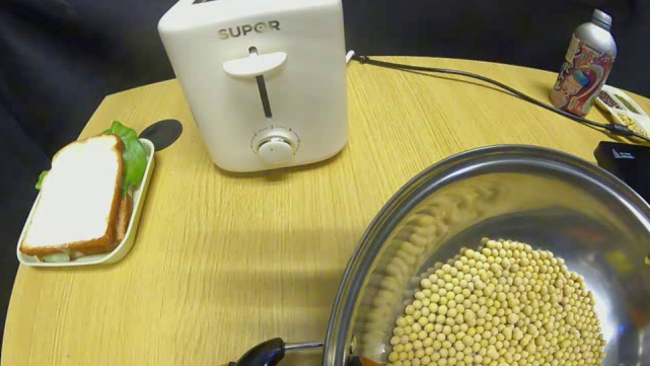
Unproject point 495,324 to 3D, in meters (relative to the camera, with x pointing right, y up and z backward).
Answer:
(0.115, -0.100, -0.173)

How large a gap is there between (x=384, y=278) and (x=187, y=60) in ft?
0.627

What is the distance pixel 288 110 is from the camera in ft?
0.731

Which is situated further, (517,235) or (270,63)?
(517,235)

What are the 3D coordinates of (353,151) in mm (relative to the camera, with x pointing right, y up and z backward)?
(26, 33, -295)

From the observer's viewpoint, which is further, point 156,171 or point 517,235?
point 156,171

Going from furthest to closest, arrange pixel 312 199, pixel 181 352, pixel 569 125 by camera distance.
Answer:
pixel 569 125, pixel 312 199, pixel 181 352

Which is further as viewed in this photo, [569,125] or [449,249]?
[569,125]

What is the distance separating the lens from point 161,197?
0.256 meters

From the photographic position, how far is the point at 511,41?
1.662 ft

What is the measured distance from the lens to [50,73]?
382 millimetres

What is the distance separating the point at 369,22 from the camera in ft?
1.549

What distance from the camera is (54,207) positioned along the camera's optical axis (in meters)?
0.202

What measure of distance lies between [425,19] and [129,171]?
1.676ft

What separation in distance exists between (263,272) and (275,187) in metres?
0.085

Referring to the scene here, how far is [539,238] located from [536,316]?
6.7 centimetres

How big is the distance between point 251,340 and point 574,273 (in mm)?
247

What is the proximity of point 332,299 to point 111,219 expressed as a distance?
6.82 inches

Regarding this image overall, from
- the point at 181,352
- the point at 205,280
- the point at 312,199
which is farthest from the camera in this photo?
the point at 312,199

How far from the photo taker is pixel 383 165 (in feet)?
0.928

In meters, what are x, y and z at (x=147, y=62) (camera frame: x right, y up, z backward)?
(-0.279, 0.236, -0.441)

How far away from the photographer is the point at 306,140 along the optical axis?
249mm

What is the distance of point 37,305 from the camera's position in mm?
175
